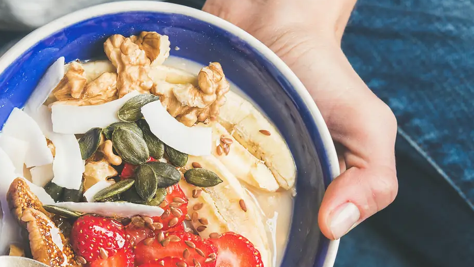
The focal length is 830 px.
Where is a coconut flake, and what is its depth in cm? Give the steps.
Location: (113, 209)
Opposite edges: (53, 205), (163, 212)
Size in pixels = sqrt((163 - 53)^2 + (212 - 205)^2) = 110 px
True size: about 4.6 cm
Depth = focal length * true size / size in pixels = 830 * 4.6 / 110 = 34.7 cm
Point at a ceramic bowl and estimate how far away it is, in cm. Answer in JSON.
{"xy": [252, 82], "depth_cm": 35.9}
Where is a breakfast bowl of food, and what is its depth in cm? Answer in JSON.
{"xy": [145, 199], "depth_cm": 35.2}
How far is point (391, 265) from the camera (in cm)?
48.0
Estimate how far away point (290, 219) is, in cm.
36.4
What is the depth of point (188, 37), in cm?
35.9
